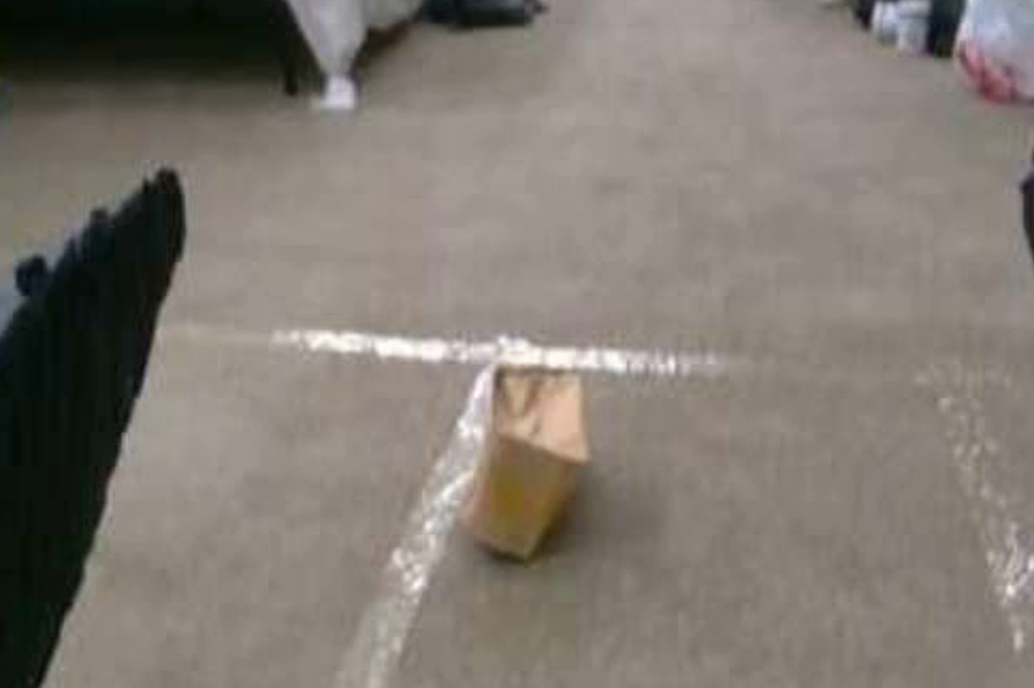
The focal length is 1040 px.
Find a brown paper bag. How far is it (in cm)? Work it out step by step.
Pixel: (527, 461)
Opposite edges: (480, 457), (586, 471)
Size in pixels = √((586 - 480)² + (471 - 457)²) = 107 px
Real size ≈ 9.3 cm
Distance = focal length × real size / size in pixels = 1040 × 9.3 / 107 = 90.4 cm
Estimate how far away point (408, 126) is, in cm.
205.9
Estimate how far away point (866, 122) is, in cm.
199.2
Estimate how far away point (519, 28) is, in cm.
279.9
